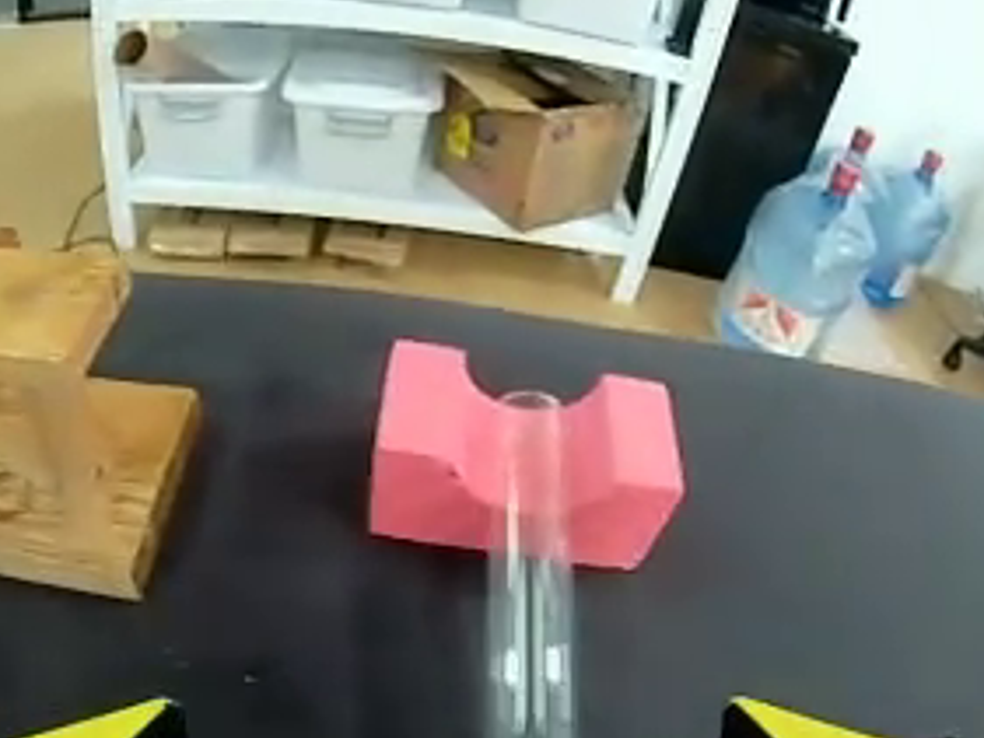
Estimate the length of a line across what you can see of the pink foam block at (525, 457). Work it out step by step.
Physical size ≈ 8.0 cm
Edge pixels: (377, 436), (682, 481)
Size in pixels = √((682 − 377)² + (481 − 436)²) = 308 px
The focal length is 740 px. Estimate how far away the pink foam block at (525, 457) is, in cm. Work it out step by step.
Depth = focal length × physical size ÷ size in pixels = 740 × 8.0 ÷ 308 = 19.2 cm
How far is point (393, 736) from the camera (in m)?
0.170
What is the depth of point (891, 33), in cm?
147.7
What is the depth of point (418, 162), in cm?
152.7
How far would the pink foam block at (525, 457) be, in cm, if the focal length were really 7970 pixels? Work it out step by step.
Depth = focal length × physical size ÷ size in pixels = 7970 × 8.0 ÷ 308 = 207.0 cm
